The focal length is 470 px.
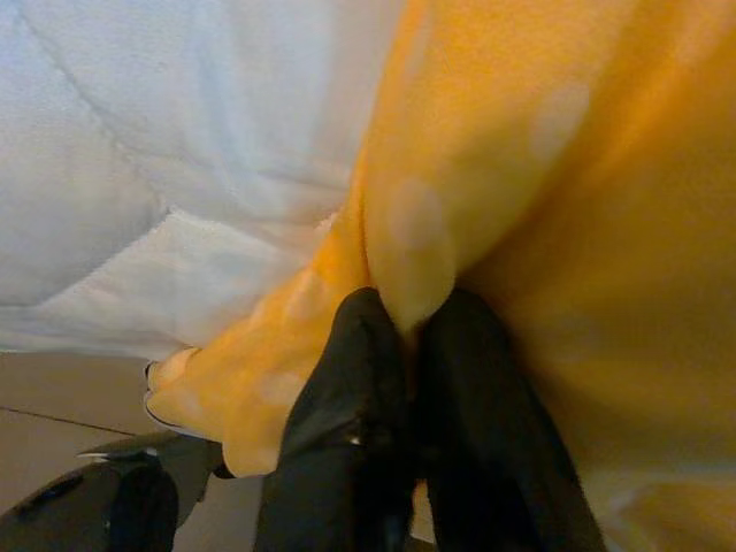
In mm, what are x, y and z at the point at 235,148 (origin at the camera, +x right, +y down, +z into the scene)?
(-29, -27, 104)

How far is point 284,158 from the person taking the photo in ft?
0.333

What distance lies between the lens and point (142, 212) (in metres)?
0.115

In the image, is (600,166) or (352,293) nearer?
(600,166)

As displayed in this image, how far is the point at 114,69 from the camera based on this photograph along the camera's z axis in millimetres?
102

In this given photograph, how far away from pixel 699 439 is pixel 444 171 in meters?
0.056

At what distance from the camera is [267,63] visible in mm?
95

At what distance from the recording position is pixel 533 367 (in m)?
0.076

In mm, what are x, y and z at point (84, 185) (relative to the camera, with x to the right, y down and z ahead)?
(-68, -21, 114)

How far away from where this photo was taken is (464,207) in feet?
0.219

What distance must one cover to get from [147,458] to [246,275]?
38.0cm

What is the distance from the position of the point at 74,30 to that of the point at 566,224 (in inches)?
4.22

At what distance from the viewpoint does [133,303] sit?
0.131m

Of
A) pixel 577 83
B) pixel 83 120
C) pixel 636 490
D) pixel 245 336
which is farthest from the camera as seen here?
pixel 245 336

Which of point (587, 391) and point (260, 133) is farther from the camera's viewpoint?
point (260, 133)

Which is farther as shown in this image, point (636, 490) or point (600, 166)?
point (636, 490)

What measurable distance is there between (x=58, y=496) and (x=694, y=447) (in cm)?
43.9

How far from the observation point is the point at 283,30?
9.2 centimetres

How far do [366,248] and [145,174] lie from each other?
2.26 inches

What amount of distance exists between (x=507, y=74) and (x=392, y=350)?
3.9 centimetres

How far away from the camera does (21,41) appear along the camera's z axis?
0.103 metres

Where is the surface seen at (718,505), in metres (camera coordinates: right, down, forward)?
(0.062, 0.041, 0.082)

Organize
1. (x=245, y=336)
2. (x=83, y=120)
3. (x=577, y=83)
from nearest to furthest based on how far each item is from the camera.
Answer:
(x=577, y=83) < (x=83, y=120) < (x=245, y=336)
